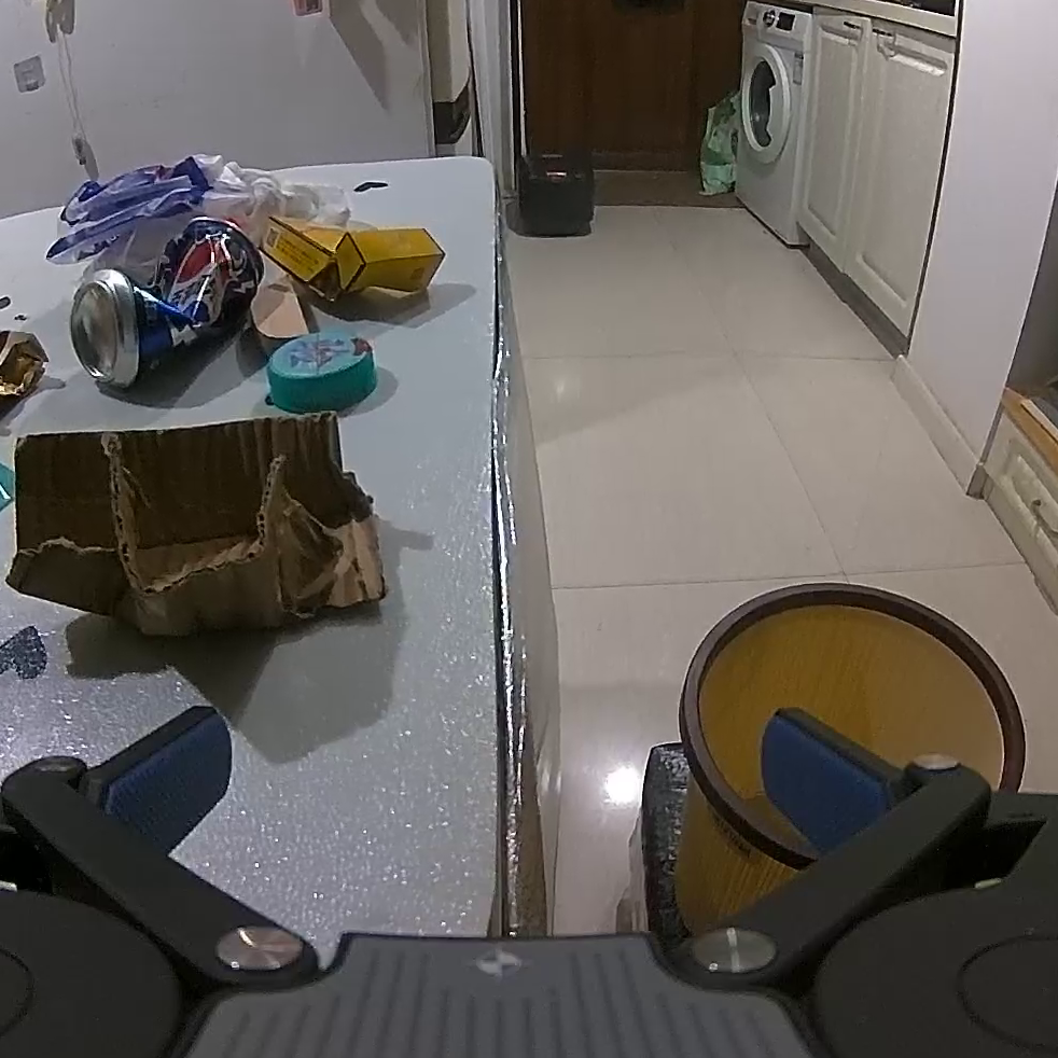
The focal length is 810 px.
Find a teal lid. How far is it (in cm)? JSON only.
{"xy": [323, 373], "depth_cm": 33.6}
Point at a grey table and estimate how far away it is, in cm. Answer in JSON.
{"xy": [337, 712], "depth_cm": 21.7}
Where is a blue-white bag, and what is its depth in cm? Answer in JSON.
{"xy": [143, 195], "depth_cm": 42.6}
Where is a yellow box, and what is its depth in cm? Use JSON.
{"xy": [359, 254], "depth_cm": 39.1}
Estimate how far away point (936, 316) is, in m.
1.574
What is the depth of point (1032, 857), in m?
0.066
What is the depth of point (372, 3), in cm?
100.5
